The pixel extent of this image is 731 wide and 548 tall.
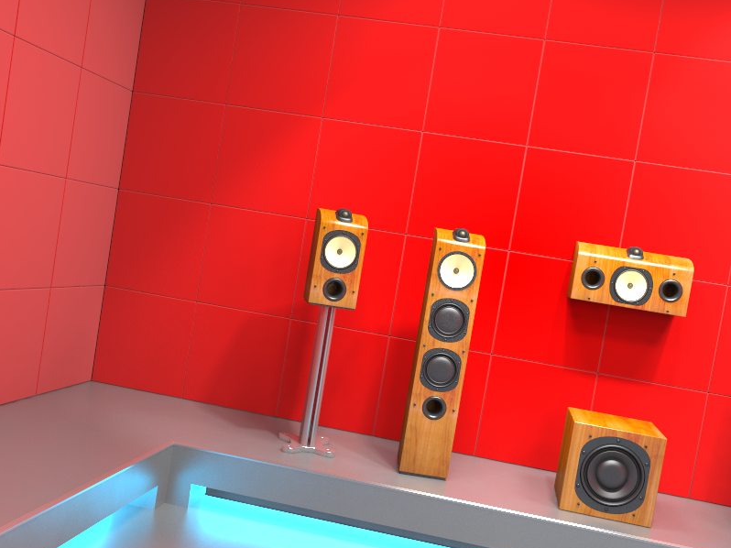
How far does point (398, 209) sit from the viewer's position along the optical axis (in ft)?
12.9

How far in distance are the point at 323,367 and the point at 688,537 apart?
1.60 m

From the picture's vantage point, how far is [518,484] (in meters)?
3.50

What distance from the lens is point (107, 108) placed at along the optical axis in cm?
396

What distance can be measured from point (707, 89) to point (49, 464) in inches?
124

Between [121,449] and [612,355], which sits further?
[612,355]

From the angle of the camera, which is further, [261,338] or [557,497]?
[261,338]

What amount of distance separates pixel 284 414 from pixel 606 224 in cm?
181

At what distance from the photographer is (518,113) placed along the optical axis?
3.84m

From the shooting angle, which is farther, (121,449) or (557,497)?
(557,497)

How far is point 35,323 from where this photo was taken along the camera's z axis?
11.9 feet

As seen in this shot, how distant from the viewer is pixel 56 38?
11.3 ft

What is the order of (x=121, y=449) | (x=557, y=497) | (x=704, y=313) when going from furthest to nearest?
(x=704, y=313) → (x=557, y=497) → (x=121, y=449)

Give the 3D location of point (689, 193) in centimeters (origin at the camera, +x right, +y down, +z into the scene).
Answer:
(148, -37, 370)

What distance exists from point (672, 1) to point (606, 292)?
1379 millimetres

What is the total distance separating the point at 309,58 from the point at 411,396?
176 centimetres

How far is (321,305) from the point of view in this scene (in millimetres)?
3433

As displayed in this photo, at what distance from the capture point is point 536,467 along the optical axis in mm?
3831

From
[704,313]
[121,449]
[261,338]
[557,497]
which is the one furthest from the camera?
[261,338]

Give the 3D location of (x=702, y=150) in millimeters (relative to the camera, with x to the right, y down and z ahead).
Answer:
(1536, -562, 3693)

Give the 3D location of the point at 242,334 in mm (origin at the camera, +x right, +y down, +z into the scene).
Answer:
(-617, 301, 4080)

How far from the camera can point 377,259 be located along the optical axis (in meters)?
3.96

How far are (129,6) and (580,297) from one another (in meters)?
2.56
